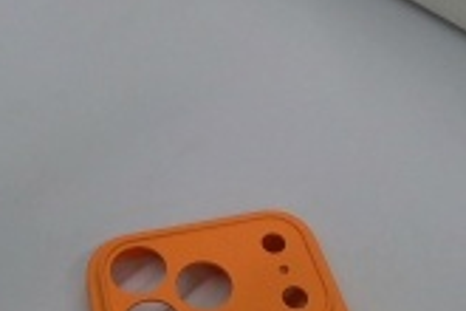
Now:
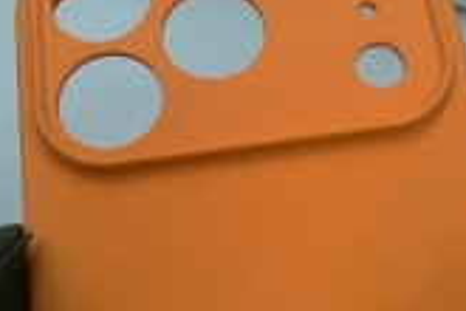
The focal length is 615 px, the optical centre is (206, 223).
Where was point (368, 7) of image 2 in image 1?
moved
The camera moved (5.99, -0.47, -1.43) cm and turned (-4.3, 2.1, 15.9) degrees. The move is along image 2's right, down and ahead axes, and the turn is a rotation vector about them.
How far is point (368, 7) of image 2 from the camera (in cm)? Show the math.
In image 1: it moved, so can't triangulate
Depth ~ 9.5 cm
